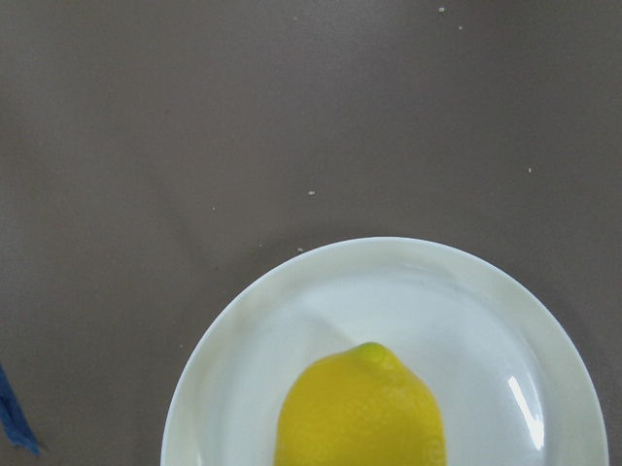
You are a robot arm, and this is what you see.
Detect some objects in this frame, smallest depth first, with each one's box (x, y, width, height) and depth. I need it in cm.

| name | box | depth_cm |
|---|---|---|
| blue tape | [0, 365, 40, 90] | 19.3 |
| white plate | [161, 238, 447, 228] | 19.5 |

